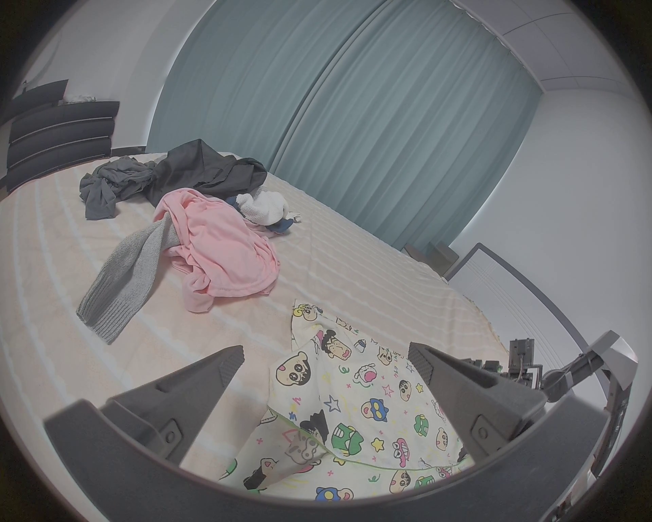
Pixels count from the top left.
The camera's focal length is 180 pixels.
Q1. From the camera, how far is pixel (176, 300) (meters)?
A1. 0.210 m

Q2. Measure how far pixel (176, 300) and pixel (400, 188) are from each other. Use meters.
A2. 1.511 m

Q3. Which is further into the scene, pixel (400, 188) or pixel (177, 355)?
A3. Pixel (400, 188)

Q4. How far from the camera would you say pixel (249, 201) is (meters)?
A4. 0.342 m

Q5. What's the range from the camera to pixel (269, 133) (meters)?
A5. 1.162 m

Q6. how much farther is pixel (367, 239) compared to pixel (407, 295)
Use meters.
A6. 0.344 m

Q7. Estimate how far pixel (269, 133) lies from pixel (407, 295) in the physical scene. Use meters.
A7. 1.472 m

